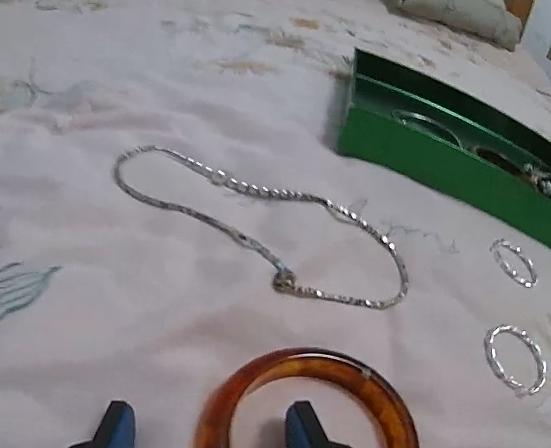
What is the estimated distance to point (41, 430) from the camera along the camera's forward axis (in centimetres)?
9.5

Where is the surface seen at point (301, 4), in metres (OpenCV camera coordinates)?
(0.078, -0.510, 0.807)

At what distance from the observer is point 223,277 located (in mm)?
158

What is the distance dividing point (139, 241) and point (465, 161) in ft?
0.687

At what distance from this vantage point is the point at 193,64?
0.346 m

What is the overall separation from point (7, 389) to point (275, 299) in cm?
10.8

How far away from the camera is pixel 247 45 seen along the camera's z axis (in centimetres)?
43.0

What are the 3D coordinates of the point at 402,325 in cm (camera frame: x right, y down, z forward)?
(5.6, 4.2, 16.1)

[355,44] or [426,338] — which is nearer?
[426,338]

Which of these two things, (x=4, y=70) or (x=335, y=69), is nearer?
(x=4, y=70)

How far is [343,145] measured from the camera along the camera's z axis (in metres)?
0.257

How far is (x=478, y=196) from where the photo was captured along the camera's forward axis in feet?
0.825

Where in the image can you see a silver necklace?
(261,234)

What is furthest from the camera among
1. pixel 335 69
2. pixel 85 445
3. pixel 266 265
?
pixel 335 69

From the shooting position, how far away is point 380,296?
170 mm

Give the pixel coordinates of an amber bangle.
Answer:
[376,387]

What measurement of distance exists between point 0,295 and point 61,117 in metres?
0.153

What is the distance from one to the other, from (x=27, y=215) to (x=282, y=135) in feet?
0.541

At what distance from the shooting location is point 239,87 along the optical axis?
312 millimetres
